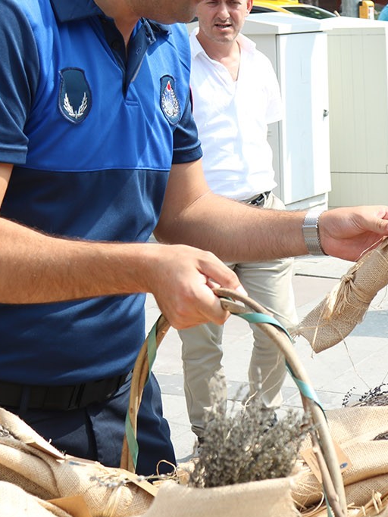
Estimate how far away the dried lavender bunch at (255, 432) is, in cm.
147.0
